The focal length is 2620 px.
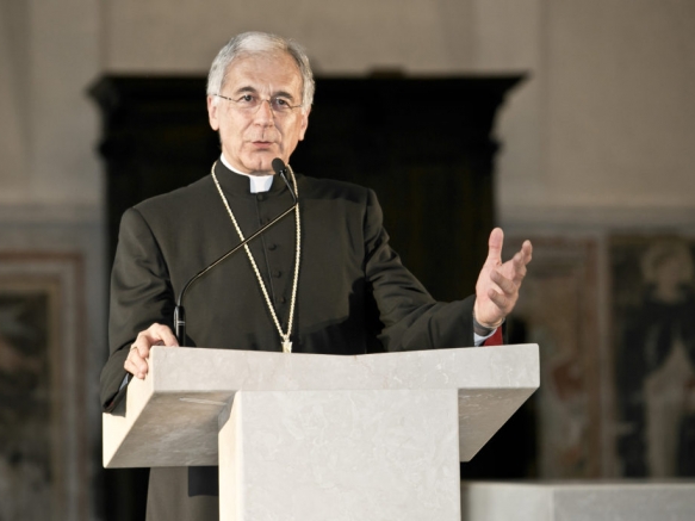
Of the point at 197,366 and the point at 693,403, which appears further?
the point at 693,403

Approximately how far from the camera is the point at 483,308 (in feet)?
17.0

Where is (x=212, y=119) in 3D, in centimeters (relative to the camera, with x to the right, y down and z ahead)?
(-32, -34, 627)

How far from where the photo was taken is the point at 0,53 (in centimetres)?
1576

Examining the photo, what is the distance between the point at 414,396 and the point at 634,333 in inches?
496

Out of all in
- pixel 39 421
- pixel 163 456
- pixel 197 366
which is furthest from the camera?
pixel 39 421

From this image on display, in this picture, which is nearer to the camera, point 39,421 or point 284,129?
point 284,129

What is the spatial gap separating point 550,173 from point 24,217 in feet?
11.6

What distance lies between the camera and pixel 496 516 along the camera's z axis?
930cm

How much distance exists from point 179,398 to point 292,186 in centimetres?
200

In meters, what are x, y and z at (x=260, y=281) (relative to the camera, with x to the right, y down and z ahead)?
(-0.20, 0.05, 6.03)

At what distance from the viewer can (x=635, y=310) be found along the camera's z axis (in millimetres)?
17103

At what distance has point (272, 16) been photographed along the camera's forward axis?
1648cm

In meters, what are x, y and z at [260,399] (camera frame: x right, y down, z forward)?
(-0.15, 0.24, 4.41)

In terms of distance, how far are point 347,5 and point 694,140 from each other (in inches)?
101

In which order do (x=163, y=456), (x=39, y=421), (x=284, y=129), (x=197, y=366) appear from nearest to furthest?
(x=197, y=366), (x=163, y=456), (x=284, y=129), (x=39, y=421)

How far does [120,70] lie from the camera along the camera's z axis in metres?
15.9

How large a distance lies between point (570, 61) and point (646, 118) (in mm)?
665

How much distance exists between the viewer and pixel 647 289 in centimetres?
1715

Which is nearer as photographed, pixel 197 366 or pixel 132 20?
pixel 197 366

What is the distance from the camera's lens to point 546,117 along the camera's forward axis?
673 inches

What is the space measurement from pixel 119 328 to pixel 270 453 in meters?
1.39

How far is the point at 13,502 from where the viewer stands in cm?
1523
